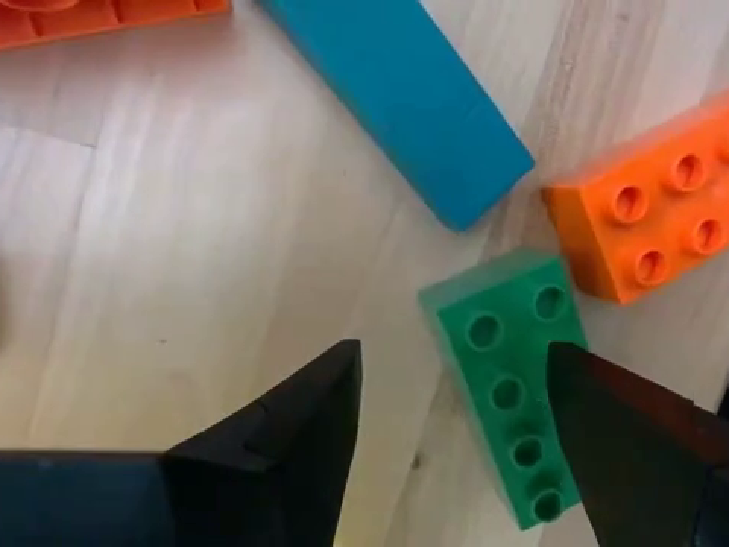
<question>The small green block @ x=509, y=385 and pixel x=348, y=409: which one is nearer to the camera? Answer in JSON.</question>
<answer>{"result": "pixel x=348, y=409"}</answer>
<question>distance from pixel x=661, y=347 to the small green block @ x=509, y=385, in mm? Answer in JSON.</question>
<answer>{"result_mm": 61}</answer>
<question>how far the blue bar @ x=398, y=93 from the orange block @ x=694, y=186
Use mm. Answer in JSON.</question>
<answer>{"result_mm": 70}</answer>
